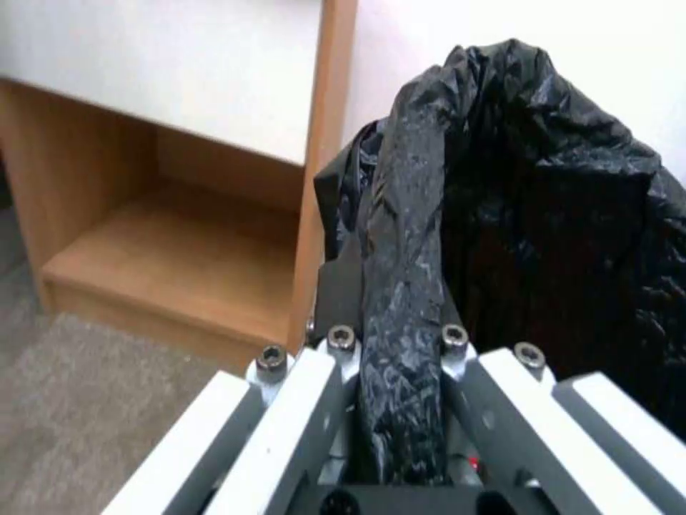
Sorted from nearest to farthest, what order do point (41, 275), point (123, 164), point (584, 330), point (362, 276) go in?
point (362, 276) → point (584, 330) → point (41, 275) → point (123, 164)

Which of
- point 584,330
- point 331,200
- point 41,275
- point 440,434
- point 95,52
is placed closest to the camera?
point 440,434

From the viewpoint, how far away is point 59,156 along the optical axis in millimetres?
499

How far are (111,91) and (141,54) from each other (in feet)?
0.176

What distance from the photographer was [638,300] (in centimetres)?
20.0

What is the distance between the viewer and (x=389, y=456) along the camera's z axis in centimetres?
8.1

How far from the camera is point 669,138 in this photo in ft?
2.355

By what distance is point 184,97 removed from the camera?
38.2 cm

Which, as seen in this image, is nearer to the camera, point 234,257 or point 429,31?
point 234,257

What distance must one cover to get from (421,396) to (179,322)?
1.679 feet

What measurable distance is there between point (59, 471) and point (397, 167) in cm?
48.9

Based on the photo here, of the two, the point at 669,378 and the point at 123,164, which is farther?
the point at 123,164

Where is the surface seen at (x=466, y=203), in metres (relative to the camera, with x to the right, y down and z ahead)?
(0.071, -0.023, 0.199)

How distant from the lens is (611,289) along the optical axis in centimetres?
20.4

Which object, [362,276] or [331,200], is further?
[331,200]

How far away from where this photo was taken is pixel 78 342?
1.684 feet

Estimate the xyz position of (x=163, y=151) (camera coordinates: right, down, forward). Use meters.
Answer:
(-0.375, -0.165, 0.735)

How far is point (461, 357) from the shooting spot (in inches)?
3.63

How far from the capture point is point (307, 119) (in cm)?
37.8

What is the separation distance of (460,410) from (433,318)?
0.019m

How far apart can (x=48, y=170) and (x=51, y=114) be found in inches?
2.30

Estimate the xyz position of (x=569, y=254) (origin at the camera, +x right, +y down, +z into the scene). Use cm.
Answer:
(13.3, -0.1, 20.2)

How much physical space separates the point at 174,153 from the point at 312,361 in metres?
0.758
